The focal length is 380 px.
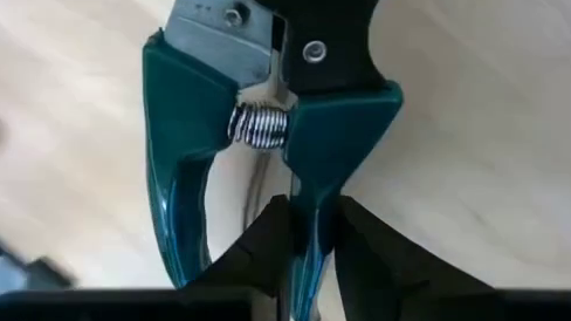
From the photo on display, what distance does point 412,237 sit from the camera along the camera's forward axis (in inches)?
5.19

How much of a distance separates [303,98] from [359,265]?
0.117 ft

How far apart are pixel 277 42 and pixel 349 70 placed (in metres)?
0.016

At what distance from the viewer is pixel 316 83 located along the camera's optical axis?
7.6 centimetres

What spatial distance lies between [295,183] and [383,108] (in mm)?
28

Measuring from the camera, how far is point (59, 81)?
0.151 metres

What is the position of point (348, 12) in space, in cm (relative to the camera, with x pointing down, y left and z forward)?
(-2.7, -1.1, 6.9)

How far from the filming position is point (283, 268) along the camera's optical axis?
6.8 centimetres

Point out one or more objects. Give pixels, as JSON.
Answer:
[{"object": "pruning shears", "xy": [269, 97]}]

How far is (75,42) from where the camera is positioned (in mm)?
138

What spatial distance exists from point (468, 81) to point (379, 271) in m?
0.060

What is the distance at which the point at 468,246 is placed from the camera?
0.127 m

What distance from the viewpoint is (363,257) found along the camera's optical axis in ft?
0.249

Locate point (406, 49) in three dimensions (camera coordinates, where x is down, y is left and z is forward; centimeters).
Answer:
(-2.9, -3.2, 10.0)

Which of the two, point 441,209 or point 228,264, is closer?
point 228,264

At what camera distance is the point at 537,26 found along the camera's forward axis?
8.8cm

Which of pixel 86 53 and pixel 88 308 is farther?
pixel 86 53

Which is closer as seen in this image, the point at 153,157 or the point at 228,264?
the point at 228,264
